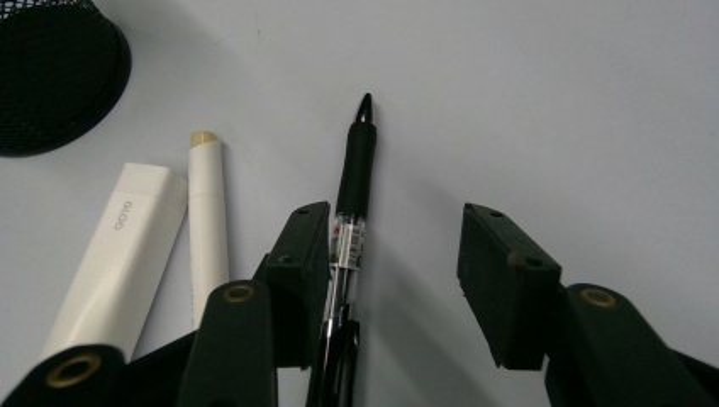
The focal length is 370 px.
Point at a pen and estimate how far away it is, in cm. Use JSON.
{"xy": [333, 368], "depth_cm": 11.4}
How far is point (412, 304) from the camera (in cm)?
12.8
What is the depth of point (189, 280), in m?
0.136
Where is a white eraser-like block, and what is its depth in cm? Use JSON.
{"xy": [112, 289], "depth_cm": 11.6}
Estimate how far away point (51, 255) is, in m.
0.143
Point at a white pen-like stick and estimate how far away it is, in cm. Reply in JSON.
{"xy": [207, 228], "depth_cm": 13.2}
